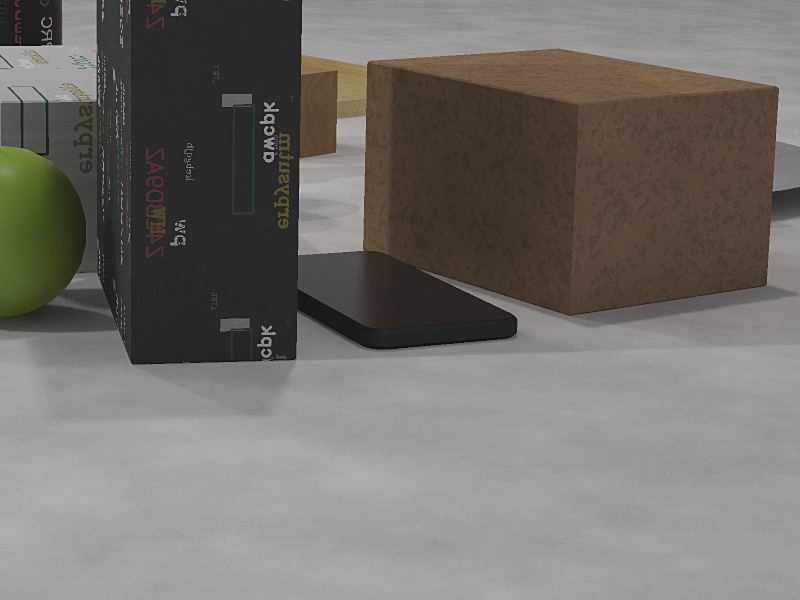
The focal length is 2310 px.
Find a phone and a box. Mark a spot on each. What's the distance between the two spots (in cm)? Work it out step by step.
Phone: at (393, 303), depth ≈ 93.4 cm
Box: at (570, 176), depth ≈ 94.5 cm
Gap across the image ≈ 8.9 cm
Depth gap = 94.5 − 93.4 = 1.1 cm
Straight-line distance = √(gap across the image² + depth gap²) = √(8.9² + 1.1²) = 9.0 cm
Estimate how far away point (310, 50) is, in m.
1.82
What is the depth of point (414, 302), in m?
0.94
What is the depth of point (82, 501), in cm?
70.2
